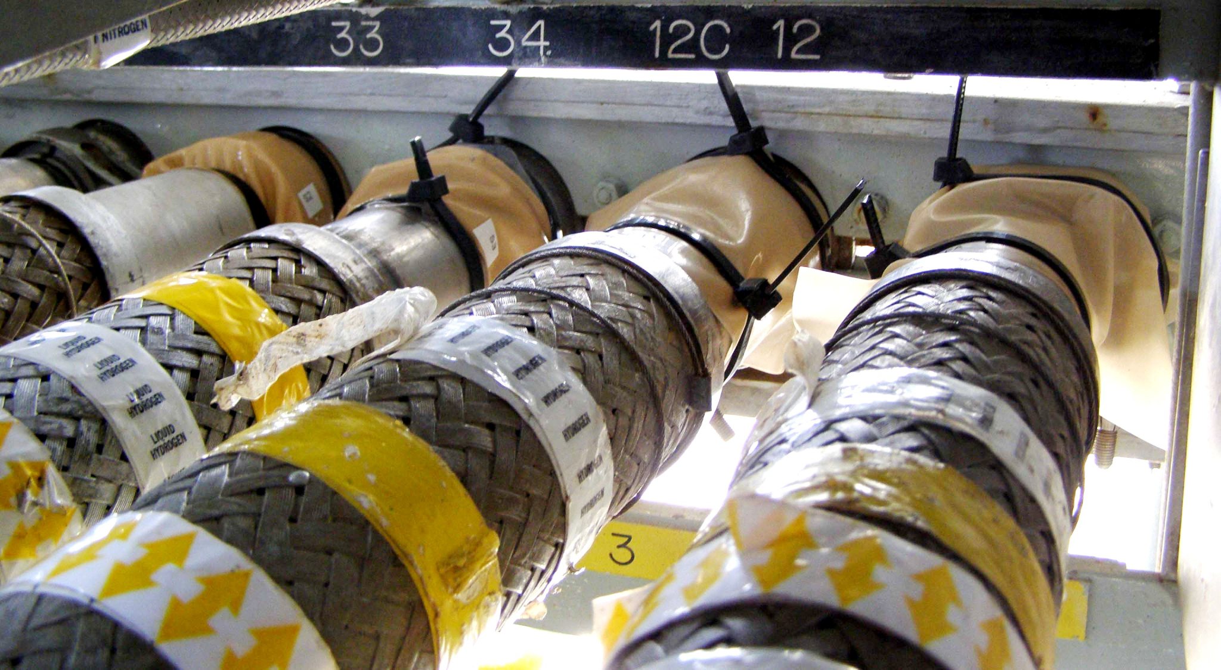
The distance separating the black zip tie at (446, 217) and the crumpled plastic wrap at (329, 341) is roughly 192 millimeters.
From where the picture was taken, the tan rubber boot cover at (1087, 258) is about 744 millimeters away.
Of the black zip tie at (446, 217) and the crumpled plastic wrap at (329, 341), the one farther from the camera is the black zip tie.
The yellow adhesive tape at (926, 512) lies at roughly 522 millimeters from the camera.
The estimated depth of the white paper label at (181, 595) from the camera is 520 millimeters.
